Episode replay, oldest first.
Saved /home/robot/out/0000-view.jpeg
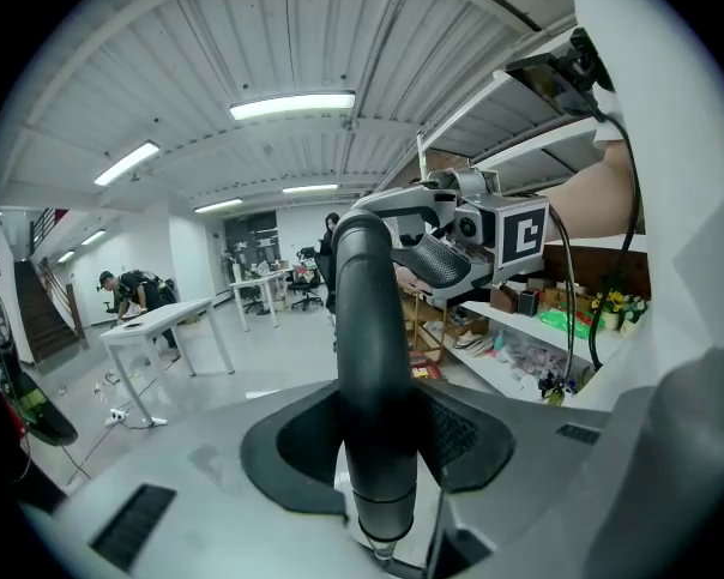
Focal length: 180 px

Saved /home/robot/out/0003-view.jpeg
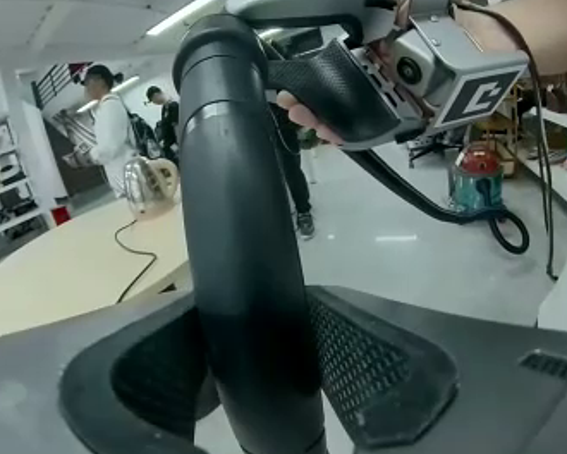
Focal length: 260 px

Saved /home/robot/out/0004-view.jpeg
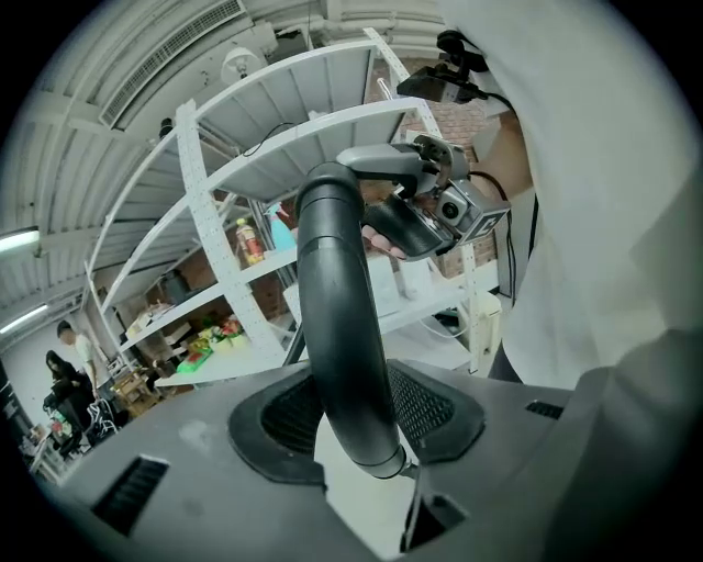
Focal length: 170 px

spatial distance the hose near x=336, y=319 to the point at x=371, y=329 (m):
0.02
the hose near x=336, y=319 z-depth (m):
0.09
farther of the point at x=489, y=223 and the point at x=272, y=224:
point at x=272, y=224
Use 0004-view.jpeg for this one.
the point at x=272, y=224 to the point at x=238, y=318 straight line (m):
0.43
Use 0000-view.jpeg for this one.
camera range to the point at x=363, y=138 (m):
2.48
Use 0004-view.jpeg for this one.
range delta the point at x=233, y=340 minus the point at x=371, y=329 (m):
0.86
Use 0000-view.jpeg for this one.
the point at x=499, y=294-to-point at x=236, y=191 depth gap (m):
2.63
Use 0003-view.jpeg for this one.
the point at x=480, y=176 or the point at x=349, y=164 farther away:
point at x=349, y=164
